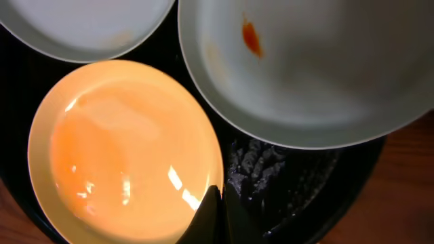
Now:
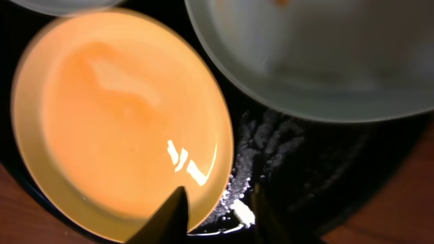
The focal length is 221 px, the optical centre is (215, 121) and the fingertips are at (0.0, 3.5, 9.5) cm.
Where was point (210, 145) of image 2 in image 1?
[203, 173]
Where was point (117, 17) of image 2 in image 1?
[122, 64]
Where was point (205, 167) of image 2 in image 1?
[198, 194]
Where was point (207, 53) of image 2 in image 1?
[201, 95]
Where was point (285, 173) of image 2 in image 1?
[271, 196]
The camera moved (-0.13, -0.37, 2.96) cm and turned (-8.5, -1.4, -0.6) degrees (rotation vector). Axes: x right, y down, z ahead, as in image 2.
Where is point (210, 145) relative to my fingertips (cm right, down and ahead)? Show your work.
Same point in image 1: (203, 173)
Lens distortion: small
With the camera's turn undone = (203, 173) rotated by (8.5, 1.4, 0.6) degrees = (208, 139)
Shift in y = 139 − 145 = -6 px, too small to triangulate
Depth by eye ≈ 16.7 cm
Right of the camera = (x − centre x) × depth / focal length = (210 − 215) × 16.7 / 221 = -0.4 cm
Down from the camera = (y − centre y) × depth / focal length = (145 − 121) × 16.7 / 221 = 1.8 cm
Offset = (right, down, depth) − fingertips = (-0.4, 1.8, 16.7) − (0.0, 3.5, 9.5) = (-0.4, -1.7, 7.2) cm
Would the fingertips close on that exact spot? no
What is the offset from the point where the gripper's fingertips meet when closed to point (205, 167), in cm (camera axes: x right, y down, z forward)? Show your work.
Same point in image 1: (198, 194)
Lens distortion: small
With the camera's turn undone = (198, 194) rotated by (8.5, 1.4, 0.6) degrees = (203, 159)
Shift in y = 159 − 167 = -8 px, too small to triangulate
Depth by eye ≈ 17.3 cm
Right of the camera = (x − centre x) × depth / focal length = (205 − 215) × 17.3 / 221 = -0.8 cm
Down from the camera = (y − centre y) × depth / focal length = (167 − 121) × 17.3 / 221 = 3.6 cm
Offset = (right, down, depth) − fingertips = (-0.8, 3.6, 17.3) − (0.0, 3.5, 9.5) = (-0.8, 0.1, 7.8) cm
Would the fingertips close on that exact spot? no
